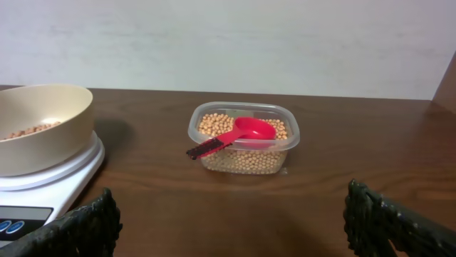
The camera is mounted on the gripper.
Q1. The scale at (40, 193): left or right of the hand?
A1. Left

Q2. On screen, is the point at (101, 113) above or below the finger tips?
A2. Above

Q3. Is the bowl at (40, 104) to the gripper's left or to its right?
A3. Left

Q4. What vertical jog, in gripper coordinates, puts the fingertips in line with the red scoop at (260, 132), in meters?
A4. 0.08 m down

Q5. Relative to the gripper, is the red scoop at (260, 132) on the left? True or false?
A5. False

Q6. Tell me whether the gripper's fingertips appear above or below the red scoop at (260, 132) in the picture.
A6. Below

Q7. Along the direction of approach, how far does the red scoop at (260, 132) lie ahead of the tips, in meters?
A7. 0.24 m

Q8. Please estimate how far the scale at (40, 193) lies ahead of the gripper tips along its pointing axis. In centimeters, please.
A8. 15 cm

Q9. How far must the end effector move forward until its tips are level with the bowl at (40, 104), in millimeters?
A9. 271 mm

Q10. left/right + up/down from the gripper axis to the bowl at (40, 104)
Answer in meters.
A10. 0.30 m left, 0.05 m down

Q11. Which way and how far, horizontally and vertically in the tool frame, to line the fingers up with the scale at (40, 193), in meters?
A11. 0.23 m left, 0.12 m down

